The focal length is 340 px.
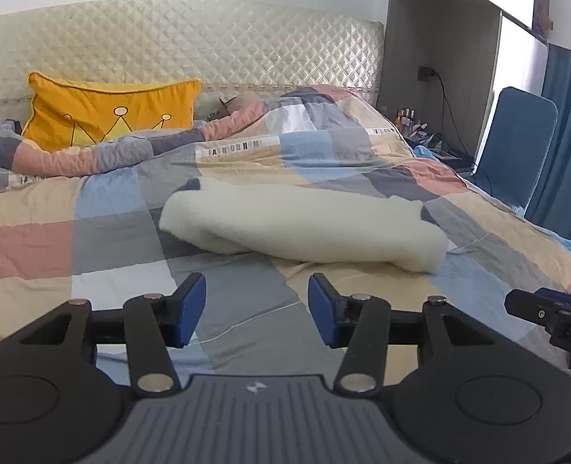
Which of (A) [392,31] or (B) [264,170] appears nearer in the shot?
(B) [264,170]

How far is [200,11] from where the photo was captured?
1.119m

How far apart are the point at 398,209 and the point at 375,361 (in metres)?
0.616

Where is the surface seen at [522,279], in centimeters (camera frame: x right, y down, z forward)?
(49.7, 11.0, 59.6)

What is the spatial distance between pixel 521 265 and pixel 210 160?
829mm

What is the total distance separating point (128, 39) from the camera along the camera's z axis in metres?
1.050

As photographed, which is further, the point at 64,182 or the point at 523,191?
the point at 523,191

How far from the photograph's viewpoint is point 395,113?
1.768 meters

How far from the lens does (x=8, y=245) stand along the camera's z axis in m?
0.505

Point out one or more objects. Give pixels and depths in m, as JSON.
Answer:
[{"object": "cream fleece garment", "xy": [304, 229], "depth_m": 0.573}, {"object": "blue chair", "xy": [520, 142], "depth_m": 1.312}, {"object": "quilted headboard", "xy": [185, 36], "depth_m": 1.136}, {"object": "yellow crown pillow", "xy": [111, 117], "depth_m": 1.001}, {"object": "patchwork quilt", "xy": [28, 243], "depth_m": 0.526}]

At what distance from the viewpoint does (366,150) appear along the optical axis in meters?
1.081

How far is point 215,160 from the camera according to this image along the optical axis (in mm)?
919

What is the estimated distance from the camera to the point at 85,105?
96.7 cm

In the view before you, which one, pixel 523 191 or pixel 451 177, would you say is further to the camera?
pixel 523 191

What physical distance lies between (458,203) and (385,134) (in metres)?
0.412

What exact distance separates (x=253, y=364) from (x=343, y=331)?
0.339 m

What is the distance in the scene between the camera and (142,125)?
1024 millimetres

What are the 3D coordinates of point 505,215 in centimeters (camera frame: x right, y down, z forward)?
(63.7, -3.4, 85.1)
